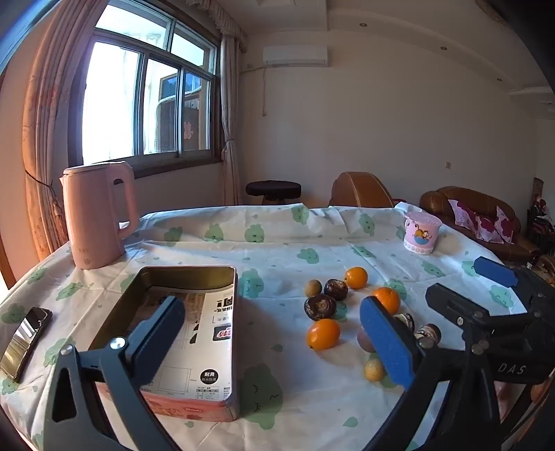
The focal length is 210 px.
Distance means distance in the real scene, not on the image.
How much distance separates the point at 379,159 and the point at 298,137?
3.360 feet

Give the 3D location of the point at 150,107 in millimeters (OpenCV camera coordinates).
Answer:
(-956, -1033, 1244)

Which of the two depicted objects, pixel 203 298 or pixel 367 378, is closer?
pixel 367 378

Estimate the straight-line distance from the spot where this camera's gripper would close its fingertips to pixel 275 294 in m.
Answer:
0.183

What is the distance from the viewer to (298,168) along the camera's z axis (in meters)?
2.492

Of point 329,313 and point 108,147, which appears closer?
point 329,313

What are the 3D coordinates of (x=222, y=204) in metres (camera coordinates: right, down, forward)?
(-0.579, -0.396, 2.461)

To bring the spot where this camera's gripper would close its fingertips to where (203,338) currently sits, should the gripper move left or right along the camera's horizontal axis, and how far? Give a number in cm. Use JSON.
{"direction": "left", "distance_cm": 8.0}

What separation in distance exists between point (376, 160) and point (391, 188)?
39.9 centimetres

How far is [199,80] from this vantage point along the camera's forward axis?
1755 mm

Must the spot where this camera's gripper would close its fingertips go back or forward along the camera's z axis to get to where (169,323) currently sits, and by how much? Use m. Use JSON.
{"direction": "back", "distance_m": 0.045}

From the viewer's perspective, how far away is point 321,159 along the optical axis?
7.845 ft

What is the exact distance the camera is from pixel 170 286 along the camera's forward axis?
0.297 meters

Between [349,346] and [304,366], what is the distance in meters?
0.061

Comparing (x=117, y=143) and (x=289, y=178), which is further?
(x=289, y=178)

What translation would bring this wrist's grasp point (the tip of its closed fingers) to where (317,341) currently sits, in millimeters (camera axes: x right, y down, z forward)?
(49, 76, 72)

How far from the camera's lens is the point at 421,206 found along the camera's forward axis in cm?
215.3

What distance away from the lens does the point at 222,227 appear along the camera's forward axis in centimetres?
47.3

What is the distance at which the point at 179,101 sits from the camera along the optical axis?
4.893ft

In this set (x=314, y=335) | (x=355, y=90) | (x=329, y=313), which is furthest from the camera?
(x=355, y=90)

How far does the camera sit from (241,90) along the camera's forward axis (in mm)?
2230

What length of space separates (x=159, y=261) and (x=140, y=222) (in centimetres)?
15.6

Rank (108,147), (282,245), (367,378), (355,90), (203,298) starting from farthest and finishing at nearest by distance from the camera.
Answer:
1. (355,90)
2. (108,147)
3. (282,245)
4. (203,298)
5. (367,378)

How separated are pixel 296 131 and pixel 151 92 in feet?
5.586

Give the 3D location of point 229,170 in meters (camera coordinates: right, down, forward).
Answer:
(-0.486, -0.772, 2.319)

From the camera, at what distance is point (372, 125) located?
2.084m

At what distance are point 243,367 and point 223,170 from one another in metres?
2.408
